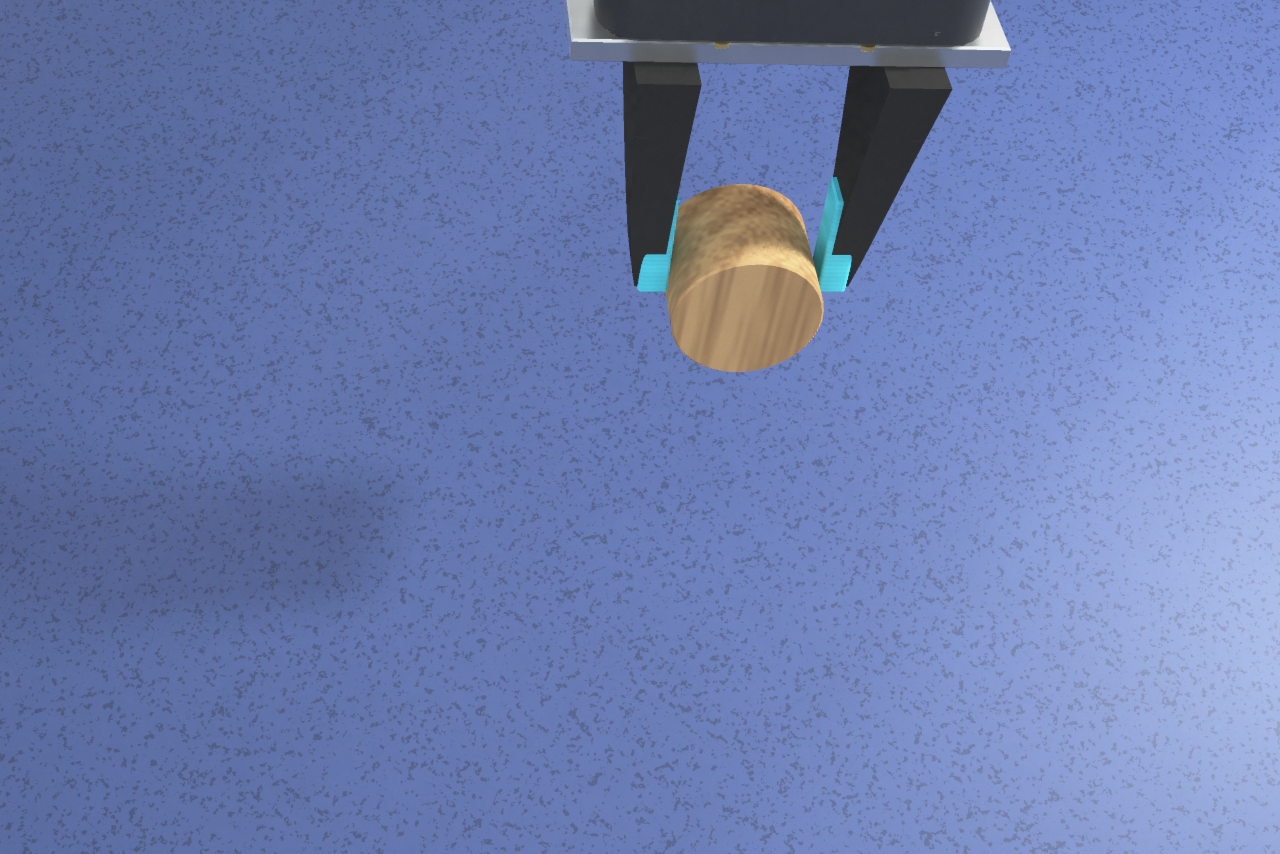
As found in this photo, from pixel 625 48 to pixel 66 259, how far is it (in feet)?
0.92

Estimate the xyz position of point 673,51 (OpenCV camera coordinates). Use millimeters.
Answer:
(8, -85, 381)

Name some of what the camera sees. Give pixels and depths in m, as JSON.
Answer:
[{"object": "cylinder", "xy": [742, 279], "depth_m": 0.430}]

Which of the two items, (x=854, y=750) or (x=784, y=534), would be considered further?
(x=784, y=534)

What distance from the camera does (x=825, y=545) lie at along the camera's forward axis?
20.93 inches

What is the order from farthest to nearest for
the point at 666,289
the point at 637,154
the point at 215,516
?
1. the point at 215,516
2. the point at 666,289
3. the point at 637,154

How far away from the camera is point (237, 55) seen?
2.054 feet

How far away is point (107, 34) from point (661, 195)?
0.31m

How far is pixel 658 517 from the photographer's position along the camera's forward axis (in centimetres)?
53.5

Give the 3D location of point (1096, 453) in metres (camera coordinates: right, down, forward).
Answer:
(0.149, 0.009, 0.550)

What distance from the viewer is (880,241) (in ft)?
1.94

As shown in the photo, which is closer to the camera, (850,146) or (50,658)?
(850,146)

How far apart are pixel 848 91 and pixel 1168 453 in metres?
0.20

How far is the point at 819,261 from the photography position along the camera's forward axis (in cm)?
44.7

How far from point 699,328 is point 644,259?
23mm

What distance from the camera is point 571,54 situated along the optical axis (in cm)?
37.9

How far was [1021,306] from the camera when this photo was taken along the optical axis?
22.75 inches

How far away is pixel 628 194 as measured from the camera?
424mm
